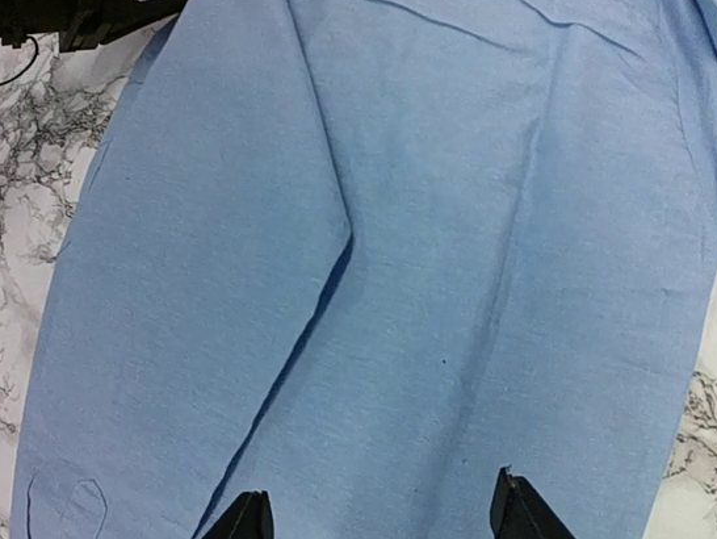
Prompt: Camera distance of the surface at (76, 431)?
A. 124.1cm
B. 69.8cm
C. 39.3cm
D. 22.1cm
Response: D. 22.1cm

Prompt: Checking: how far is the surface at (92, 295) from the surface at (113, 438)?
A. 8.4cm
B. 4.6cm
Response: A. 8.4cm

Prompt: Could you estimate how far the surface at (181, 112) is from the camera?
A. 25.0cm
B. 46.3cm
Response: A. 25.0cm

Prompt: How far is the surface at (92, 295) from me, looking through this camera?
A. 50.9cm
B. 23.6cm
Response: B. 23.6cm

Prompt: Could you estimate how far the surface at (113, 438) is from the camera?
A. 5.3cm
B. 43.4cm
C. 10.7cm
D. 21.6cm
Response: D. 21.6cm

Prompt: Distance from the surface at (634, 513) to the surface at (54, 30)?
A. 40.9cm
B. 21.1cm
Response: A. 40.9cm

Prompt: In this picture, how far from the camera is the surface at (361, 38)?
A. 23.2cm
B. 43.9cm
Response: A. 23.2cm

